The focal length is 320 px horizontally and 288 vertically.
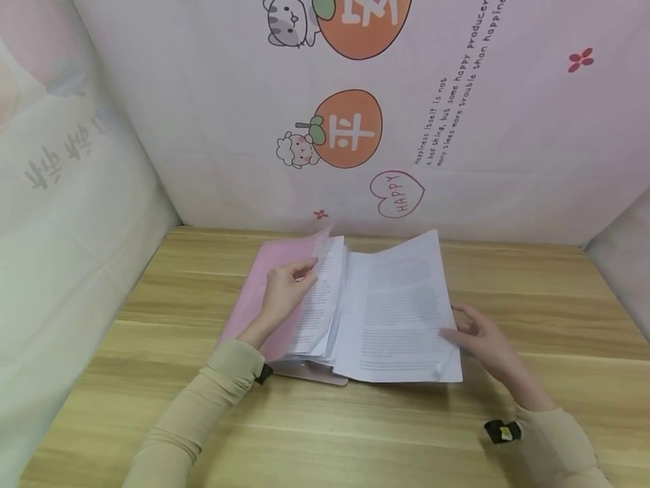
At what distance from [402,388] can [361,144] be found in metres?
0.481

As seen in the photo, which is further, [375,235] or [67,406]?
[375,235]

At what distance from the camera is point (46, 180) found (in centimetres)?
46.1

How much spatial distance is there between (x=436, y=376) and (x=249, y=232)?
54.2cm

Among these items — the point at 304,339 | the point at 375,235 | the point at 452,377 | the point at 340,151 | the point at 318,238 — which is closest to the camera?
the point at 452,377

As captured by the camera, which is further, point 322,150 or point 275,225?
point 275,225

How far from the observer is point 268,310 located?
0.470 m

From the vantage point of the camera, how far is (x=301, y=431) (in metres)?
0.498

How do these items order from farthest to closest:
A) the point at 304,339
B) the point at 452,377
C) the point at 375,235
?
the point at 375,235 > the point at 304,339 > the point at 452,377

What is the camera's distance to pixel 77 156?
51.7cm

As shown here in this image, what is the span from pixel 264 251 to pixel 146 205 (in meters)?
0.294

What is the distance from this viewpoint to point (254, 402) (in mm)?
525

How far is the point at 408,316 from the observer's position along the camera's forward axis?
0.577m

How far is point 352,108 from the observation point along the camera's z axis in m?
0.549

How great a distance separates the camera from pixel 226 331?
58.8 centimetres

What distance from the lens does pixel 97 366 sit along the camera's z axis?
54.9 centimetres

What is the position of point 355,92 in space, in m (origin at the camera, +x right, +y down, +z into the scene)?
(0.049, -0.275, 0.529)

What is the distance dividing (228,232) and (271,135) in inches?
12.69

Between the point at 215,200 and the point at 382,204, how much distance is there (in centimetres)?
38.7

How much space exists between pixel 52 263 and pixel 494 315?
0.781 metres

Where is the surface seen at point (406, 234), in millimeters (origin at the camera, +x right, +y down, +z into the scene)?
(190, -26, 775)

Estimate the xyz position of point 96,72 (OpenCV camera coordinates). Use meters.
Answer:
(-0.394, -0.329, 0.529)
